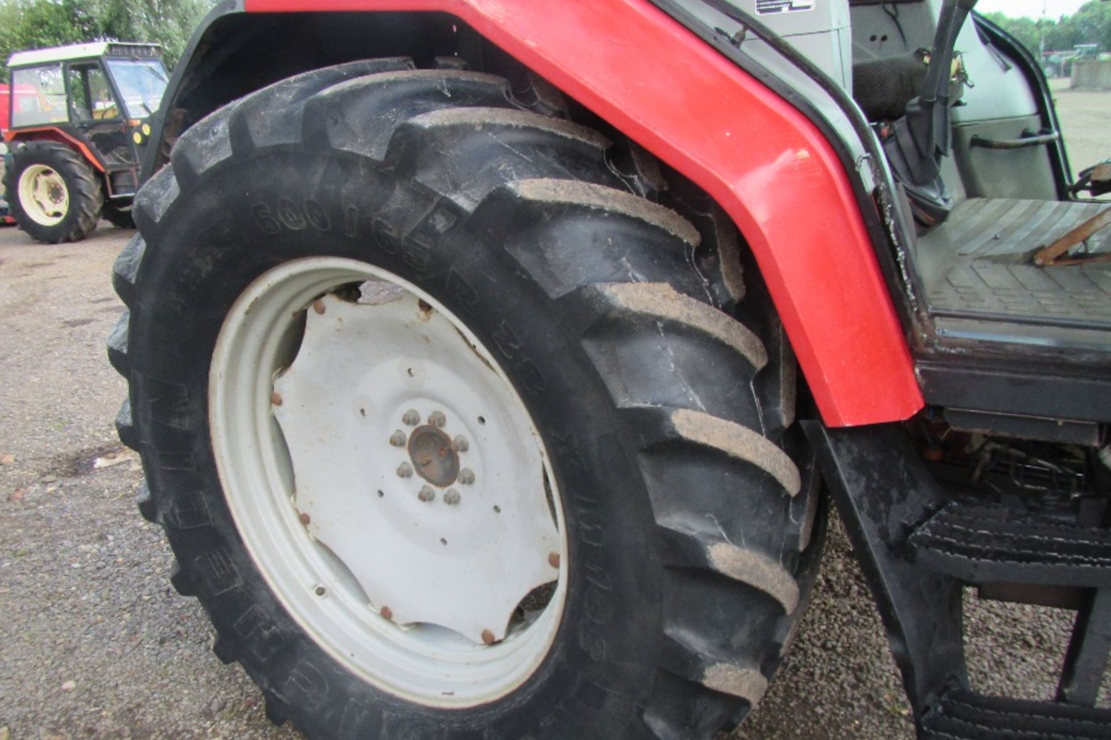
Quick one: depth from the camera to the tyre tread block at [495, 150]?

221.6 centimeters.

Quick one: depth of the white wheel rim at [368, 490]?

292.2 centimeters.

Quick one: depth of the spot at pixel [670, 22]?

225.9 centimeters.

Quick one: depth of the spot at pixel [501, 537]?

268.5 centimeters.

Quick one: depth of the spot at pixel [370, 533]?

294.7 centimeters.

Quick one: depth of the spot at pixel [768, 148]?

214.3 centimeters.

